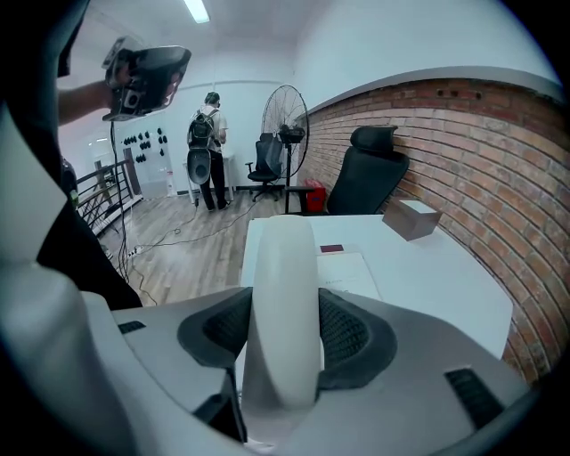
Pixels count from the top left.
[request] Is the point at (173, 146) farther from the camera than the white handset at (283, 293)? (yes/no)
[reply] Yes.
